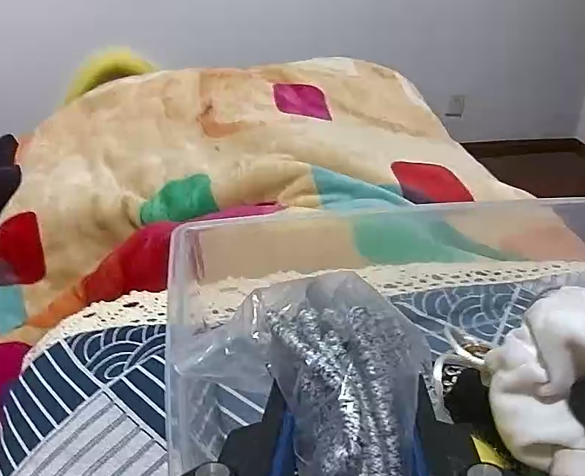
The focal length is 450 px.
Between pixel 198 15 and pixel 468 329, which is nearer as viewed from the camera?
pixel 468 329

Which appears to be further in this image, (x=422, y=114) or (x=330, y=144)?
(x=422, y=114)

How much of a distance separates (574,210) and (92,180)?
0.53m

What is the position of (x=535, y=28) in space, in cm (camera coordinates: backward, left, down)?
(-158.4, -100.0, -92.9)

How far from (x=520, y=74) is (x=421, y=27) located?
22.59 inches

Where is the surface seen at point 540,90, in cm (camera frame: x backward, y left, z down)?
(-178.4, -111.9, -71.2)

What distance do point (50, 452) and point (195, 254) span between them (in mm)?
116

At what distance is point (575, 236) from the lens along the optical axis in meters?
0.24

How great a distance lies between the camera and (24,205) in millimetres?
501

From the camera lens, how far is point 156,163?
21.89 inches

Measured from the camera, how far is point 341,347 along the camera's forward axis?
0.11 m

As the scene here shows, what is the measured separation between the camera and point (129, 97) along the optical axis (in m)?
0.64

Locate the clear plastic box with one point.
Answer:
[397,221]

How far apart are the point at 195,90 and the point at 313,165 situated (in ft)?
0.93

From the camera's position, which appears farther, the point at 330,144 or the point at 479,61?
the point at 479,61

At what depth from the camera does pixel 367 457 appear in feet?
0.30

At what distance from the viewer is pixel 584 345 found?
0.11m

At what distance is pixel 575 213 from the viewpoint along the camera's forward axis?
22.5 cm
